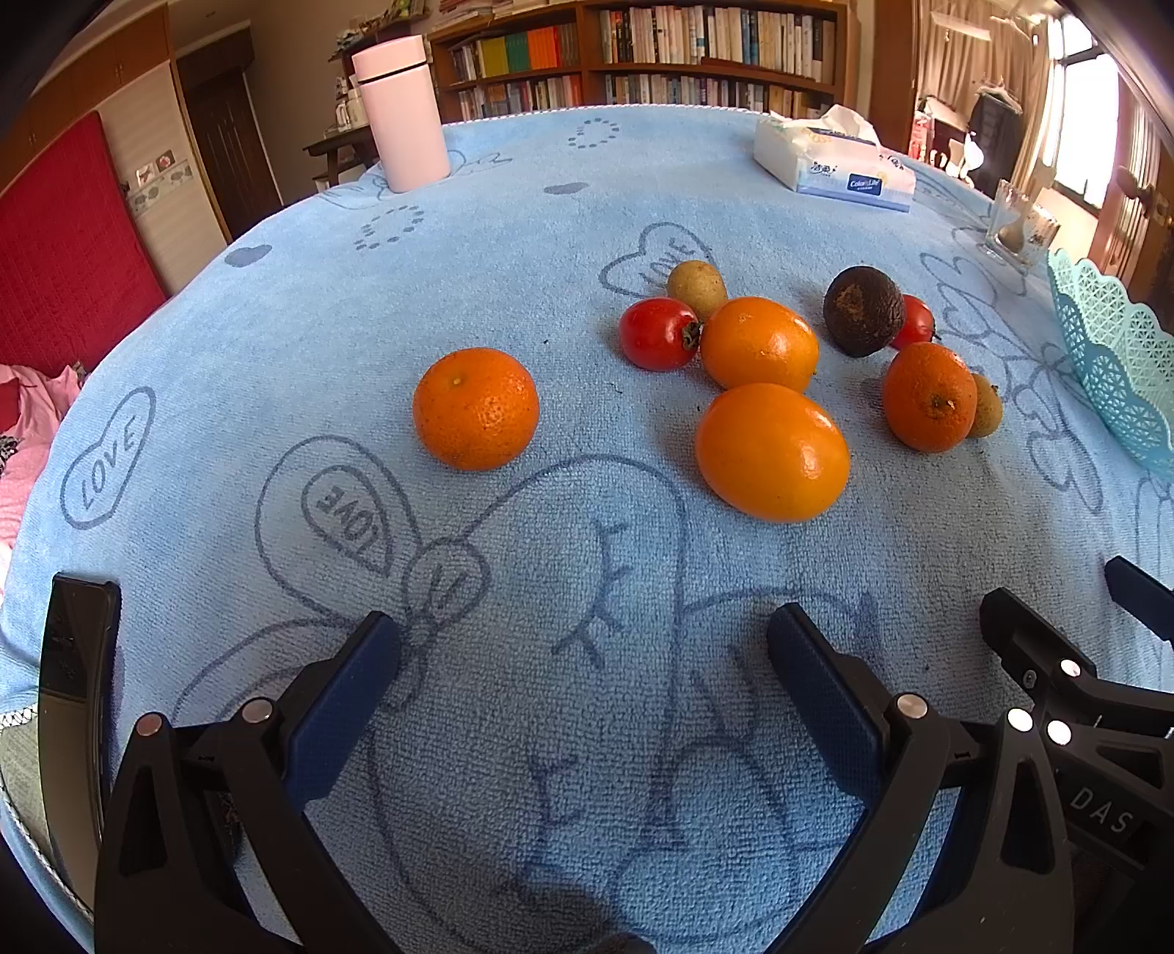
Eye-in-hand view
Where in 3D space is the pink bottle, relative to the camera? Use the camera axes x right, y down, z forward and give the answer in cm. (-14.9, -30.9, 30.5)
